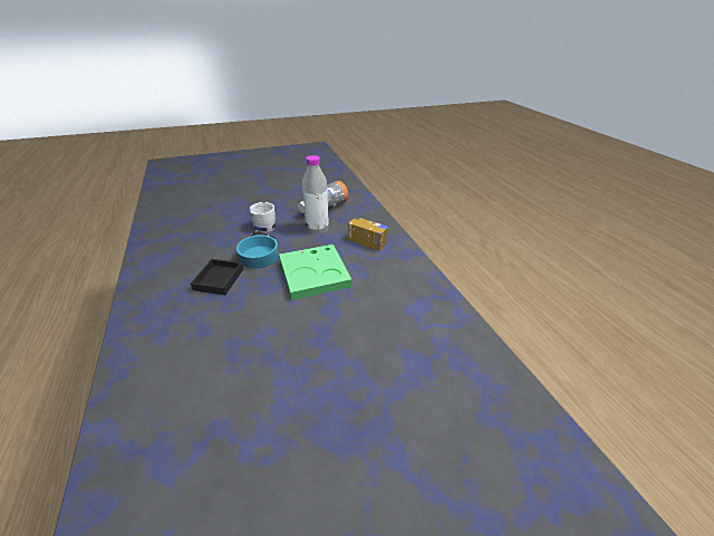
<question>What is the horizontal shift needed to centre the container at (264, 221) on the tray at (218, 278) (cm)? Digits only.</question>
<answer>21.9</answer>
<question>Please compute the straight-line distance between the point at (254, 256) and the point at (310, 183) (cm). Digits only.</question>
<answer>21.2</answer>
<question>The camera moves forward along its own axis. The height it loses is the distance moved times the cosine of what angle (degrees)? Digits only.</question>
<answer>52</answer>
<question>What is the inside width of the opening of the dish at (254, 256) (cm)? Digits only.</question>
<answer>8.2</answer>
